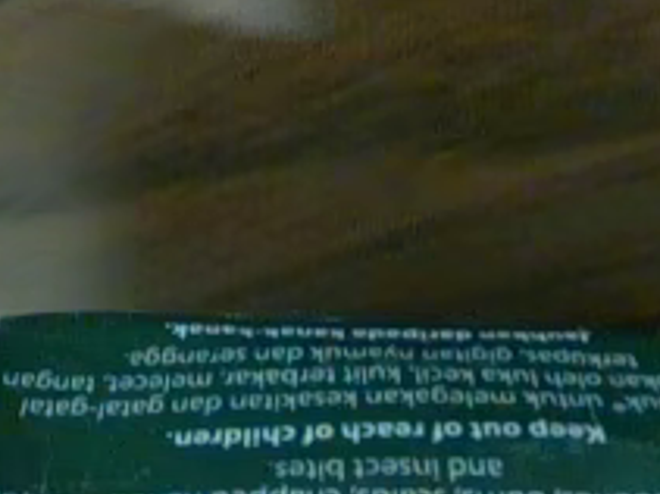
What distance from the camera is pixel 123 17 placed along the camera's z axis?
7.0 cm

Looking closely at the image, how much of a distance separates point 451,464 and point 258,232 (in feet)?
0.085

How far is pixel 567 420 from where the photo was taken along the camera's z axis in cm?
6.8

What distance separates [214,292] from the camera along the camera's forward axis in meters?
0.086

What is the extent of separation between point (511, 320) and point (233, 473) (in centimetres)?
2.9

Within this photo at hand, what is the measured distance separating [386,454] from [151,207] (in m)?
0.029

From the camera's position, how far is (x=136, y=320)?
0.073 meters

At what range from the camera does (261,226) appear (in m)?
0.080

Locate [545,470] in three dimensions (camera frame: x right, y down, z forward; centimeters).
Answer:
(1.4, 1.4, 6.5)

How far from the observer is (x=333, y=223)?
0.079 m

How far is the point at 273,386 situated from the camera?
0.069 metres

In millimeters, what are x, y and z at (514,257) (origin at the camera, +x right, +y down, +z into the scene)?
(14, 1, 78)

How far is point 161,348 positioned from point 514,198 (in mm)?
28

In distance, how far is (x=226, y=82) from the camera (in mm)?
72

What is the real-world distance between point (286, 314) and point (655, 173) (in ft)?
0.107

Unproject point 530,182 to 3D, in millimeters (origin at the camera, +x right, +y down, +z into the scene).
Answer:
(14, -5, 73)

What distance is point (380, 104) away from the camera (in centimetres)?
7.1
